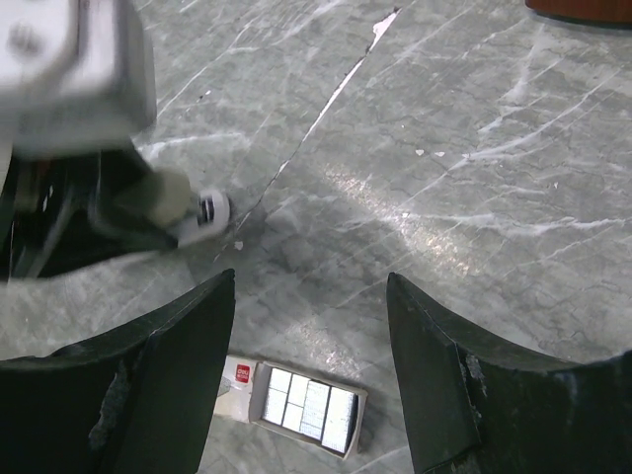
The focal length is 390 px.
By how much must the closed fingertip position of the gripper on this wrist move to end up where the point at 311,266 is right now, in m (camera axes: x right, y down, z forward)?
(-0.001, -0.001, 0.070)

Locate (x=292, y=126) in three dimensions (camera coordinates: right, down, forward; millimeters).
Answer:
(-19, -69, 249)

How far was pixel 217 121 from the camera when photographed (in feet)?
0.919

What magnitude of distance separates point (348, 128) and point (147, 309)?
18.0 centimetres

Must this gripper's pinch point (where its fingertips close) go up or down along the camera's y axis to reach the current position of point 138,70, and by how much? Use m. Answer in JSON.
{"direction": "up", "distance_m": 0.064}

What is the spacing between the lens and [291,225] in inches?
9.11

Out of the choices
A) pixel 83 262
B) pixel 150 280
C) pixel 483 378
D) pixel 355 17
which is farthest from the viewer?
pixel 150 280

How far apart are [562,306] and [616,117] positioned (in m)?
0.089

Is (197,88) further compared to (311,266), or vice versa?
(197,88)

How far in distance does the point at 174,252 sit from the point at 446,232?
18.0 centimetres

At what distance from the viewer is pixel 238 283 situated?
0.238 meters

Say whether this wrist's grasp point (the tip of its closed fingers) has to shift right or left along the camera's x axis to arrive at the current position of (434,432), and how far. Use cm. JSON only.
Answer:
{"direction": "right", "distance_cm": 3.0}

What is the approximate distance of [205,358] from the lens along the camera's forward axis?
11.3 centimetres

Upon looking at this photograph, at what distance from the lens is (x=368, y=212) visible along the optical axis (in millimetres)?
212

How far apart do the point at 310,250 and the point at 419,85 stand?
0.111m

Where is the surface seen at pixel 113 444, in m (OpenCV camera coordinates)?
(-0.037, 0.037, 0.068)

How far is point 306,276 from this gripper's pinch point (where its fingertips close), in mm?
70

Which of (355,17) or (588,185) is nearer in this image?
(588,185)

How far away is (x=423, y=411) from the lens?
0.095 metres

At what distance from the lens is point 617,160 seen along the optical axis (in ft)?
0.551

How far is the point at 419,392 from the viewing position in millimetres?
98

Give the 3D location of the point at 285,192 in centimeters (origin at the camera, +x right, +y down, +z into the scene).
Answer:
(-2.3, -2.6, 23.9)

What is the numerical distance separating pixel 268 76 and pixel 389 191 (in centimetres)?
12.9

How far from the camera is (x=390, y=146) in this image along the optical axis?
0.216 metres

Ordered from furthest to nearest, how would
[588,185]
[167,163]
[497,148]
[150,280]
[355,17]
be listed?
[167,163]
[150,280]
[355,17]
[497,148]
[588,185]

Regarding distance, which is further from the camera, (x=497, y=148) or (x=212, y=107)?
(x=212, y=107)

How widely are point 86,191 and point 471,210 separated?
0.167 metres
